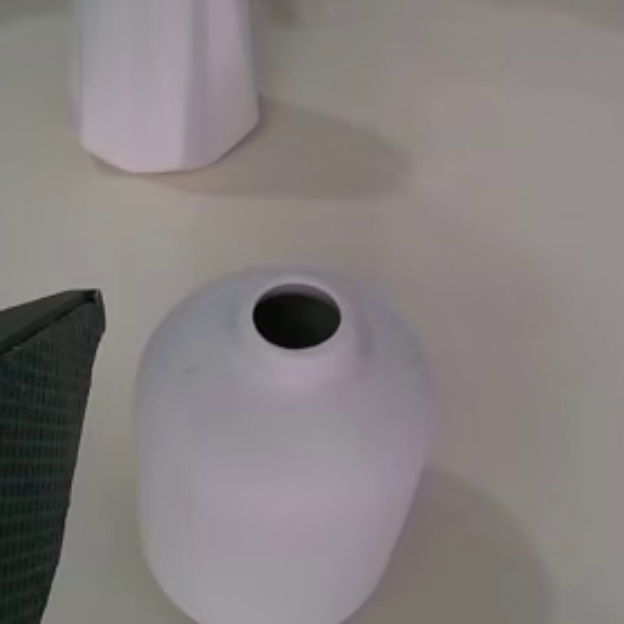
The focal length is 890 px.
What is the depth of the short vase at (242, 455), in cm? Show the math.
True size ~ 6.3 cm
Endpoints: (137, 455), (426, 455)
Size in pixels = 426 - 137 = 289 px
Distance from the camera = focal length * true size / size in pixels = 890 * 6.3 / 289 = 19.4 cm
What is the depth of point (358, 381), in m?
0.181
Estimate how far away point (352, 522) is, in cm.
18.8
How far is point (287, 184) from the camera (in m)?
0.355
